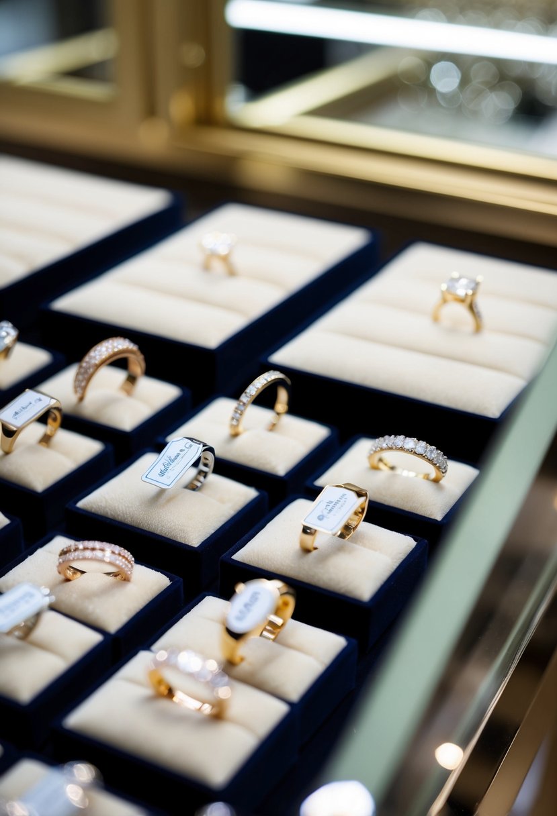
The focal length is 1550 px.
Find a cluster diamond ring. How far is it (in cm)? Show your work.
Location: (196, 673)
Edge pixels: (151, 657), (227, 701)
Size in the image = sqrt((227 - 151)^2 + (701 - 657)^2) = 88 px
Real size ≈ 1.9 cm
Distance from the camera = focal length * real size / size in the image = 1550 * 1.9 / 88 = 33.5 cm
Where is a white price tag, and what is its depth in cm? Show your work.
Location: (173, 462)
Edge pixels: (150, 484), (198, 440)
Size in the image = sqrt((198 - 150)^2 + (484 - 440)^2) = 65 px
Real size ≈ 1.7 cm
Distance from the camera = focal length * real size / size in the image = 1550 * 1.7 / 65 = 40.5 cm
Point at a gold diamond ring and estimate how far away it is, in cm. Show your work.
Location: (107, 358)
Edge pixels: (74, 378), (140, 351)
Size in the image = sqrt((140 - 74)^2 + (378 - 351)^2) = 71 px
Real size ≈ 2.1 cm
Distance from the camera = focal length * real size / size in the image = 1550 * 2.1 / 71 = 45.8 cm
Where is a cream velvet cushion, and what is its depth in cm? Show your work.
Location: (214, 292)
Edge pixels: (52, 307), (366, 231)
Size in the image = sqrt((366 - 52)^2 + (307 - 231)^2) = 323 px
Real size ≈ 10.6 cm
Distance from the camera = focal length * real size / size in the image = 1550 * 10.6 / 323 = 50.9 cm
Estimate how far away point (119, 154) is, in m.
0.62
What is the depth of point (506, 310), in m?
0.49
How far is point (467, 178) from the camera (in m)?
0.55
